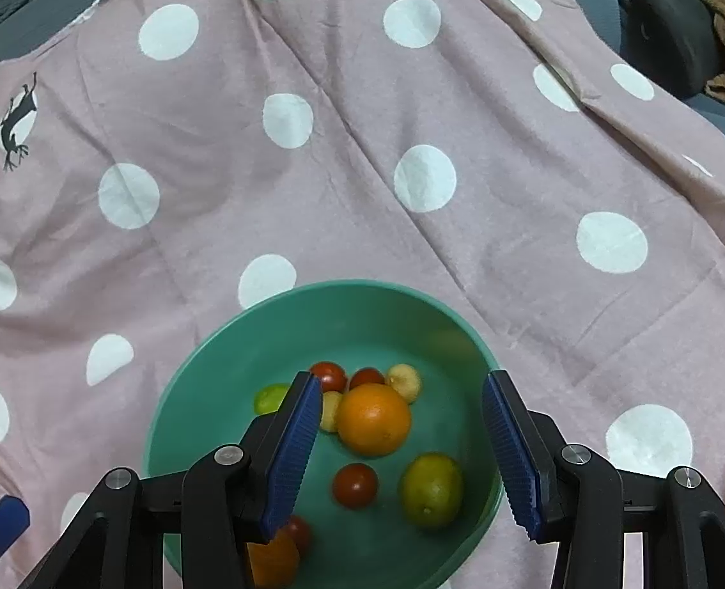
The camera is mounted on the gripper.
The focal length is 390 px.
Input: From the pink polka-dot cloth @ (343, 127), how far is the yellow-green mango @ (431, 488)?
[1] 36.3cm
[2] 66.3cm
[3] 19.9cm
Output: 1
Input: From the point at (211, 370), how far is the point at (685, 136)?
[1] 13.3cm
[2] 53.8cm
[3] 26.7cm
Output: 2
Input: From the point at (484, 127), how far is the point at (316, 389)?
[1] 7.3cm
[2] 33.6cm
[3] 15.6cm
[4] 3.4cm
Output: 2
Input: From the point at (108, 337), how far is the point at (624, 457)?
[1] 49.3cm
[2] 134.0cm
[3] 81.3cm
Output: 1
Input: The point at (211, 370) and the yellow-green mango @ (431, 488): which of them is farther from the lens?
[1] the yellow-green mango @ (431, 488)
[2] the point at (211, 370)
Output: 2
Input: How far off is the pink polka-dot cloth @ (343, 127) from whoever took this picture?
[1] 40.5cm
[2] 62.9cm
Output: 1
